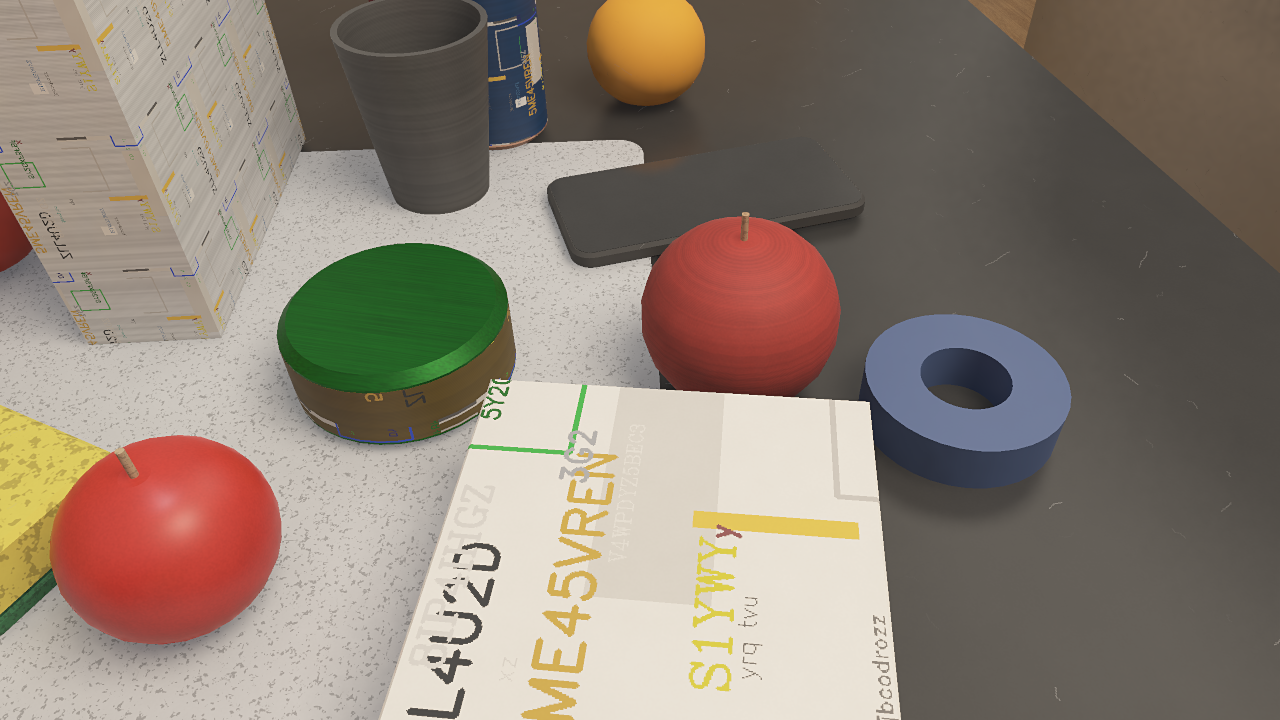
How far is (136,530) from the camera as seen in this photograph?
0.247 m

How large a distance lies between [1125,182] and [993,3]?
2.229m

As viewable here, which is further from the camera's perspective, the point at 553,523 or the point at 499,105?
the point at 499,105

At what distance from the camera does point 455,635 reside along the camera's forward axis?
0.231 metres

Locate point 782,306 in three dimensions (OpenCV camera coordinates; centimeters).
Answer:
(4.7, -1.8, 30.5)

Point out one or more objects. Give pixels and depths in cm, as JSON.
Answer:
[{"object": "phone", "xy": [697, 195], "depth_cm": 44.2}]

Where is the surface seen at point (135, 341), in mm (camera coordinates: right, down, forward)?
(-209, -8, 384)

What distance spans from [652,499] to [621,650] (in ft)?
0.156

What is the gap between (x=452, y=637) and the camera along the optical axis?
0.231 metres

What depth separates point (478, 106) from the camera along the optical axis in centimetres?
42.4

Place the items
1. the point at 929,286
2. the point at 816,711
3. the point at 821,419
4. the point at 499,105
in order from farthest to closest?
the point at 499,105
the point at 929,286
the point at 821,419
the point at 816,711

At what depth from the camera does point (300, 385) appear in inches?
12.95

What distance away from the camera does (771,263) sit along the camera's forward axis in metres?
0.309

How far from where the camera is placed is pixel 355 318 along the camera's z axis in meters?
0.338

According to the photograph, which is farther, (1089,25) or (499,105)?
(1089,25)

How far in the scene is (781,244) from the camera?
317 mm

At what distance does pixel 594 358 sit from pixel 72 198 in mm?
200

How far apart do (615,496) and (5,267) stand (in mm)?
322
